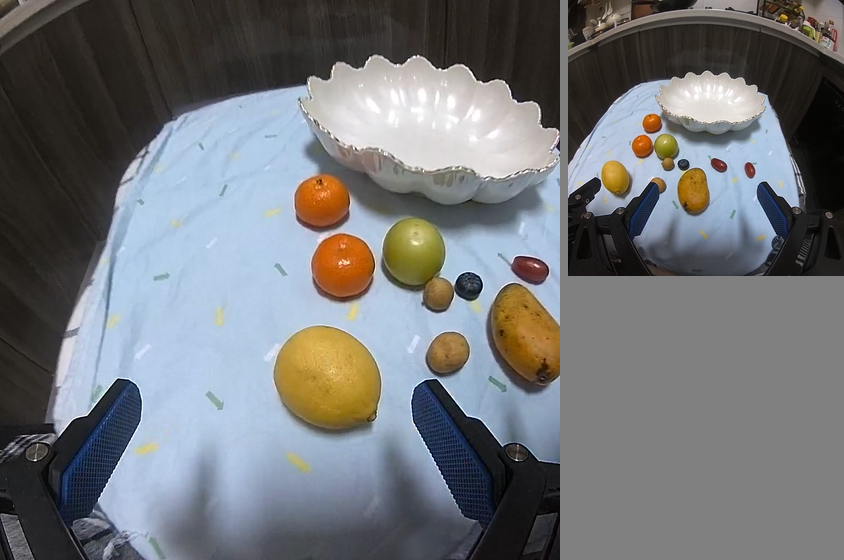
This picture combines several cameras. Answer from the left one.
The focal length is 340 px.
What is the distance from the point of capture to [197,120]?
0.451 metres

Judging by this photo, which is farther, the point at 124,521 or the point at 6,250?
the point at 6,250

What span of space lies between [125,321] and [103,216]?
0.758 metres

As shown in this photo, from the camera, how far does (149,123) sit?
65.0cm

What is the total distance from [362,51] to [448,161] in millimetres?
387

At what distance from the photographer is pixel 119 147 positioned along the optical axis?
69.3cm

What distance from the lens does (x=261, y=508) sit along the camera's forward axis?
162 millimetres

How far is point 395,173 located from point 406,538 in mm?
255

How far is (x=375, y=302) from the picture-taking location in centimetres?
23.7

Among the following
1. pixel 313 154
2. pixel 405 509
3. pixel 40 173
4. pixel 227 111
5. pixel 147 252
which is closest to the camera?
pixel 405 509

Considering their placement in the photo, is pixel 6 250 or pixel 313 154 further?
pixel 6 250

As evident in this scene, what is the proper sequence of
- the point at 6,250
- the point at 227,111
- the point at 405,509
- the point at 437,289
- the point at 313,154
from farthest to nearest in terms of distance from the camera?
the point at 6,250 > the point at 227,111 > the point at 313,154 > the point at 437,289 > the point at 405,509

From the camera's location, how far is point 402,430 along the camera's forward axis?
17.8 cm

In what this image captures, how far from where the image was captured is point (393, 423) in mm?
183

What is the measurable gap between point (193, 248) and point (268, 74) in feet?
1.585

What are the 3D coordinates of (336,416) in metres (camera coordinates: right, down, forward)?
(0.029, 0.069, 0.159)

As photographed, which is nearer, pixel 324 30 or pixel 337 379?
pixel 337 379

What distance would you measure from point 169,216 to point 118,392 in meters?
0.260

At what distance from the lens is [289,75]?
582 millimetres

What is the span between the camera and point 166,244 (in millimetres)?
300

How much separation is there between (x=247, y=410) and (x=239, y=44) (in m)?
0.626

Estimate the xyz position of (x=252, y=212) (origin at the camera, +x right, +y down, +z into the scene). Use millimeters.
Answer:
(-26, -64, 311)

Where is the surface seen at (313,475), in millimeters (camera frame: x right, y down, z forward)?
(19, 114, 171)
